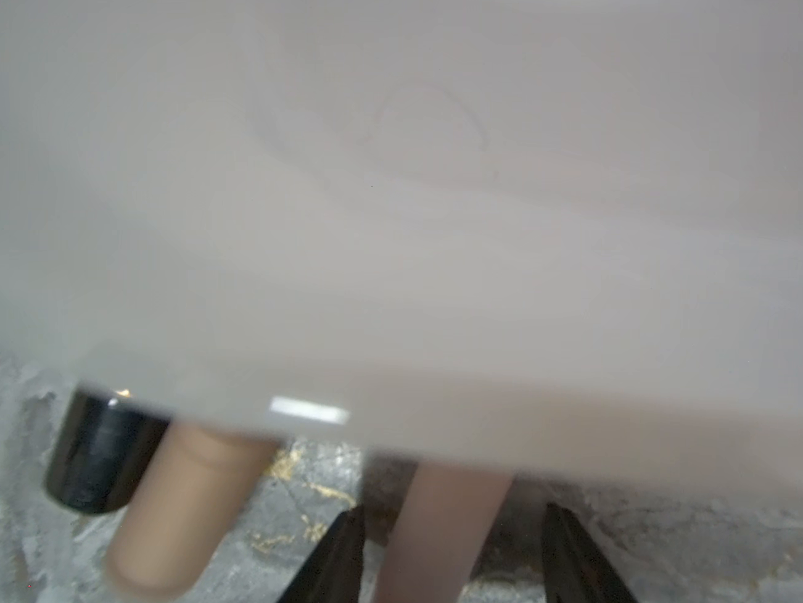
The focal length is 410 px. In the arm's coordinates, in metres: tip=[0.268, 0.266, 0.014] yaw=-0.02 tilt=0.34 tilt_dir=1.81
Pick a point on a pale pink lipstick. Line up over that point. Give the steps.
Pale pink lipstick: at (434, 569)
Spot straight below the gripper: (480, 538)
Error right in the image ~ -0.009 m
Error up in the image ~ 0.002 m
Image right, in the arm's axes = (cos(yaw), sin(yaw)) = (cos(-0.02), sin(-0.02)) = (1.000, -0.020)
Image up, in the arm's axes = (-sin(yaw), cos(yaw)) = (0.020, 1.000)
Move = error right * image right + error up * image up = -0.009 * (1.000, -0.020) + 0.002 * (0.020, 1.000) = (-0.009, 0.002) m
Target = tip + move = (0.268, 0.266) + (-0.009, 0.002) = (0.259, 0.268) m
Distance to move = sqrt((-0.009)**2 + 0.002**2) = 0.009 m
Lined up before moving (within 0.02 m)? 0.009 < 0.02, so yes
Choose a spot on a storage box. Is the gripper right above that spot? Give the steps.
Storage box: at (467, 189)
Spot straight below the gripper: (480, 538)
Error right in the image ~ -0.003 m
Error up in the image ~ 0.073 m
Image right, in the arm's axes = (cos(yaw), sin(yaw)) = (cos(-0.02), sin(-0.02)) = (1.000, -0.020)
Image up, in the arm's axes = (-sin(yaw), cos(yaw)) = (0.020, 1.000)
Move = error right * image right + error up * image up = -0.003 * (1.000, -0.020) + 0.073 * (0.020, 1.000) = (-0.002, 0.073) m
Target = tip + move = (0.268, 0.266) + (-0.002, 0.073) = (0.266, 0.339) m
Distance to move = sqrt((-0.002)**2 + 0.073**2) = 0.073 m
Lined up (within 0.02 m)? 0.073 >= 0.02, so no
